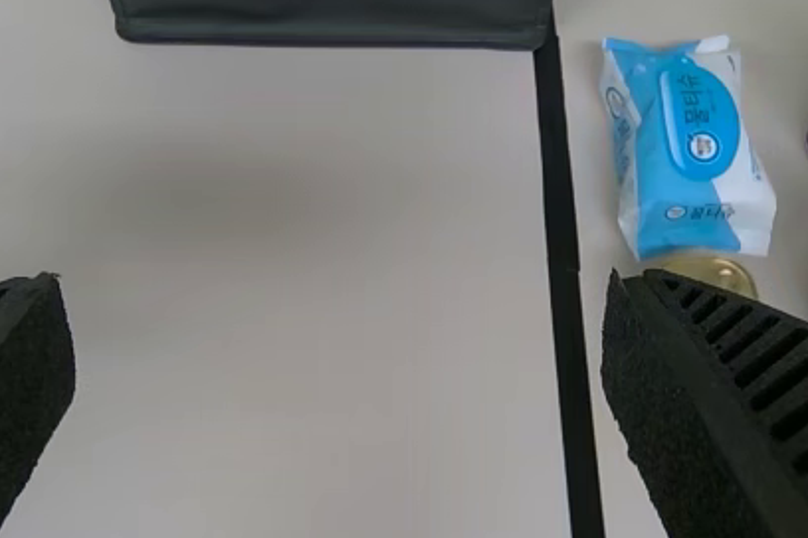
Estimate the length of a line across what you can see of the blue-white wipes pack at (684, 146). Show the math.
Actual span ≈ 7.7 cm
Opposite edges: (614, 157), (747, 138)
Apparent span = √((747 - 614)² + (157 - 138)²) = 134 px
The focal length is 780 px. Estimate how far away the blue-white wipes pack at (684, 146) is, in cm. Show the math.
Depth = focal length × actual span / apparent span = 780 × 7.7 / 134 = 44.8 cm
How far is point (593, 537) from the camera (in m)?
0.410
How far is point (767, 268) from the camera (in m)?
0.477
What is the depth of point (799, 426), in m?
0.081
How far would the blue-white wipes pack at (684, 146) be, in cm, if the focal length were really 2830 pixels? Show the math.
Depth = focal length × actual span / apparent span = 2830 × 7.7 / 134 = 162.6 cm
